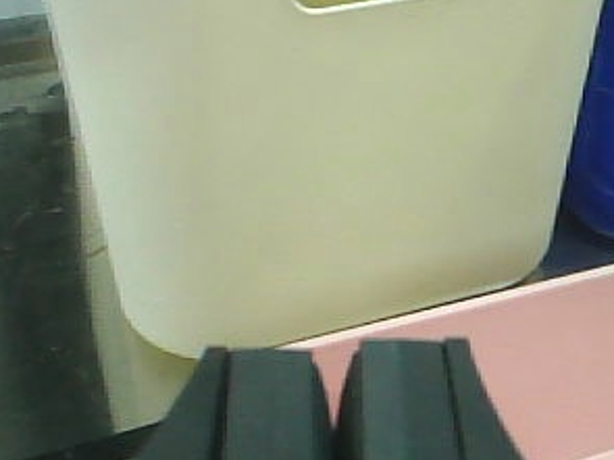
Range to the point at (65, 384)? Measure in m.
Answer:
0.496
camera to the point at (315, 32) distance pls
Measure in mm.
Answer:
384
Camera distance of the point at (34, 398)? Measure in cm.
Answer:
49.1
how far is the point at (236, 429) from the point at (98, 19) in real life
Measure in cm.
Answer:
29.7
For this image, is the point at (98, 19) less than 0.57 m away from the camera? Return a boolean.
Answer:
true
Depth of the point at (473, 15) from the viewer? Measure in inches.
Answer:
15.9
